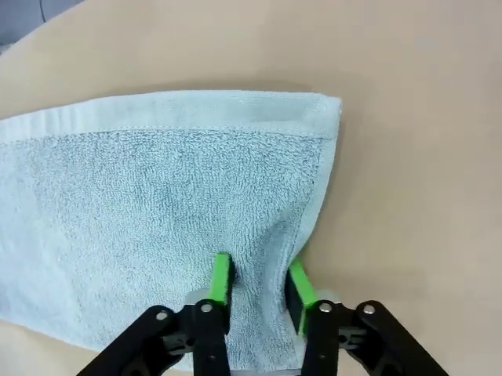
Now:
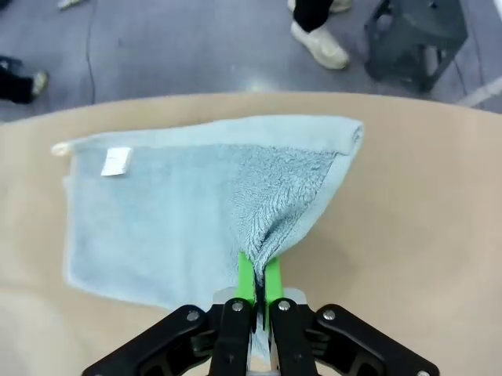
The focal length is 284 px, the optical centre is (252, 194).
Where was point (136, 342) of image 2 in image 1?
on the gripper
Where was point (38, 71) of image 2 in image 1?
out of view
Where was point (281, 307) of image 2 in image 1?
on the gripper
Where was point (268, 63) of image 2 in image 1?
out of view
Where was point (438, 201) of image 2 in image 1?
out of view
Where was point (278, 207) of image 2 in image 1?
moved
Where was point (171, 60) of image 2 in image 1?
out of view
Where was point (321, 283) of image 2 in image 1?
[412, 276]
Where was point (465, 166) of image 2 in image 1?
out of view
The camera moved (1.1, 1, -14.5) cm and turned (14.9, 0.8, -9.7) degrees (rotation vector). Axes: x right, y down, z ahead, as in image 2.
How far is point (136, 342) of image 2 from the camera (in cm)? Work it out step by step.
In image 1: it moves with the camera, so can't triangulate
Depth by eye ~ 8.3 cm
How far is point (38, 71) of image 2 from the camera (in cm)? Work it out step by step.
In image 1: out of view, so can't triangulate
Depth by eye ~ 133.9 cm
